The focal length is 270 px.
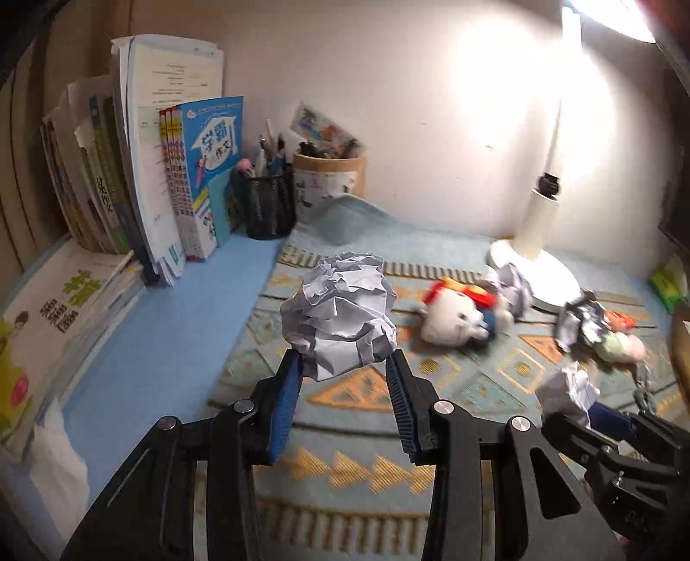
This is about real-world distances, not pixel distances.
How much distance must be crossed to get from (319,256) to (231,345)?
0.16 m

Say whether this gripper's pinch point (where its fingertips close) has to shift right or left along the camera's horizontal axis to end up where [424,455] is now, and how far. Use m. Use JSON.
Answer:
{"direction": "right", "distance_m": 0.024}

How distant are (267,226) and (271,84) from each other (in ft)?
0.71

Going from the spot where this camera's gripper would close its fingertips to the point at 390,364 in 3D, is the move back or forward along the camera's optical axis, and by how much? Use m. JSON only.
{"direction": "back", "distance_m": 0.021}

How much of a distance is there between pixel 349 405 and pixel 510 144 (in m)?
0.40

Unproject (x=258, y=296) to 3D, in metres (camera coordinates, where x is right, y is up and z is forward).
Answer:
(-0.088, -0.008, 0.271)

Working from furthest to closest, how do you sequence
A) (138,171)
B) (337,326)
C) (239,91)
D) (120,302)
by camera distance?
(239,91) > (120,302) > (138,171) > (337,326)

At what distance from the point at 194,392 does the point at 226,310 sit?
0.10m

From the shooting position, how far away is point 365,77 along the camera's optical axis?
27.4 cm

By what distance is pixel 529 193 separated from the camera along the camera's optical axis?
0.33 meters

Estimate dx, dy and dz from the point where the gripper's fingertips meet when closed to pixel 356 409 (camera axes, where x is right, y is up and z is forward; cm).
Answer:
(1.1, -5.4, 4.9)

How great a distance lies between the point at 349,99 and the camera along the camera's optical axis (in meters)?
0.30

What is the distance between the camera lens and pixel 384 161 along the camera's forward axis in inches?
13.54

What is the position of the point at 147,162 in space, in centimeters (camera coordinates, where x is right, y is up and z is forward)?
(-20.4, 13.1, 19.9)

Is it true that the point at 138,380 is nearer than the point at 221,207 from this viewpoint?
Yes

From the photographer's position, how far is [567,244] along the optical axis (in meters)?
0.35

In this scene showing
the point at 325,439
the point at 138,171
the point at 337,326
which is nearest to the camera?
the point at 337,326

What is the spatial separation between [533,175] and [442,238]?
0.627ft

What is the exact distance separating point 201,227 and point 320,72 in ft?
0.87

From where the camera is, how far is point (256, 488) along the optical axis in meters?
0.13

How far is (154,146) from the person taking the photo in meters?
0.20

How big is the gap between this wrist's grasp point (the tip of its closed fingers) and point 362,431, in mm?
75

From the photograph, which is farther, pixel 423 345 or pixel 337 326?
pixel 423 345

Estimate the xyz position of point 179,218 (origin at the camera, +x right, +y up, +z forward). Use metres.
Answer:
(-0.203, 0.087, 0.279)

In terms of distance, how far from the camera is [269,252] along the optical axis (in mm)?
339

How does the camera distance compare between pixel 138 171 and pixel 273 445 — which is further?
pixel 138 171

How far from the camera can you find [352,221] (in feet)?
1.09
